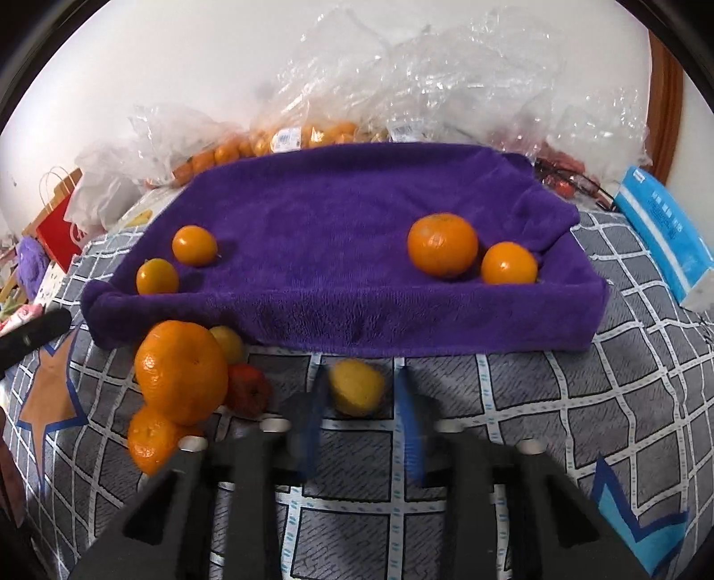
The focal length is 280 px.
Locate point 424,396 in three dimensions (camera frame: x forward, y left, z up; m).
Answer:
(0.089, -0.021, -0.032)

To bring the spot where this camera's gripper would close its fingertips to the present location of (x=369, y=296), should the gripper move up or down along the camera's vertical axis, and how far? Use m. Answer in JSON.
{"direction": "up", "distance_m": 0.039}

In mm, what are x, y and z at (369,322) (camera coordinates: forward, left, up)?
(120, -3, -8)

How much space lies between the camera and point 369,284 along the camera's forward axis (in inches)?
6.28

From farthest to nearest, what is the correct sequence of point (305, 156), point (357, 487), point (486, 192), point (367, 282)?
point (305, 156), point (486, 192), point (367, 282), point (357, 487)

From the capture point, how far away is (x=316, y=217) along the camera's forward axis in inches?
8.42

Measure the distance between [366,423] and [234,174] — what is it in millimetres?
277

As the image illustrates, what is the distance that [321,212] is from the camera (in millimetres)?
218

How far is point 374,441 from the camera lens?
4.20 inches

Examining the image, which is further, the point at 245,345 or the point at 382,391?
the point at 245,345

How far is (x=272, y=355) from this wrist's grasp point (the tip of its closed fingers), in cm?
5.0

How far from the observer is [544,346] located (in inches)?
4.73

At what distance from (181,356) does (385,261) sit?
0.128 m

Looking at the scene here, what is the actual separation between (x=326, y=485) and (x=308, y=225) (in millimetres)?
179

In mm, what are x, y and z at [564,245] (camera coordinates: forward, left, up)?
(135, -126, 36)

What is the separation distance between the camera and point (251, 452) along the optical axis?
0.060 m

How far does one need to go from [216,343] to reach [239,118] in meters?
0.462

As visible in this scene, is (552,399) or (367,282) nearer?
(552,399)

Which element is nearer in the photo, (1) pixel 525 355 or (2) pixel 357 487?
(2) pixel 357 487

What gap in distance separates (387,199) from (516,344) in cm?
15.7

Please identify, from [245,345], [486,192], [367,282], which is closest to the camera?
[245,345]

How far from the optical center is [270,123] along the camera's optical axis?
1.084ft

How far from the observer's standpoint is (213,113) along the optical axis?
0.361 m

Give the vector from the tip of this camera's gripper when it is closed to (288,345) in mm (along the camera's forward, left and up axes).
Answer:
(5, 38, 16)

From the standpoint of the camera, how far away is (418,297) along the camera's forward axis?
11.2 cm

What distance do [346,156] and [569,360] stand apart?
0.259m

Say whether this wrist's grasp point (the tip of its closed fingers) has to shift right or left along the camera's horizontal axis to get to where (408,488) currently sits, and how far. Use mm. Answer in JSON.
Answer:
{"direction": "right", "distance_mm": 18}
